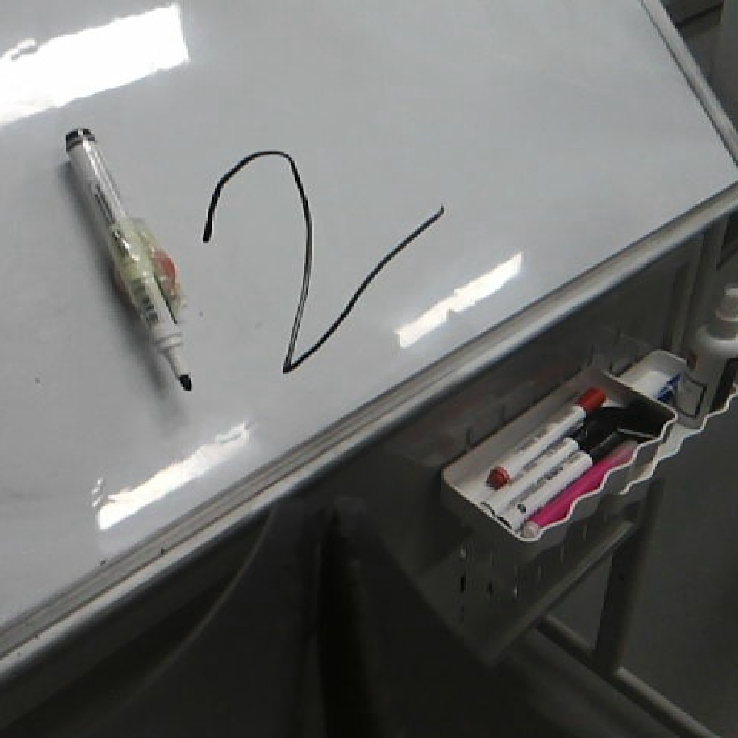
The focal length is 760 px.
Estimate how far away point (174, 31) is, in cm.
41.8
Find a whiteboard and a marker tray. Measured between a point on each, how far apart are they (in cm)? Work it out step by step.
Whiteboard: pixel (14, 438), depth ~ 33.5 cm
Marker tray: pixel (465, 488), depth ~ 55.8 cm
Offset across the image ~ 25.0 cm
Depth offset = 55.8 - 33.5 = 22.3 cm
Total distance = sqrt(offset across the image**2 + depth offset**2) = sqrt(25.0**2 + 22.3**2) = 33.5 cm
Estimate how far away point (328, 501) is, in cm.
41.0
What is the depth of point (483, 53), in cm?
51.9
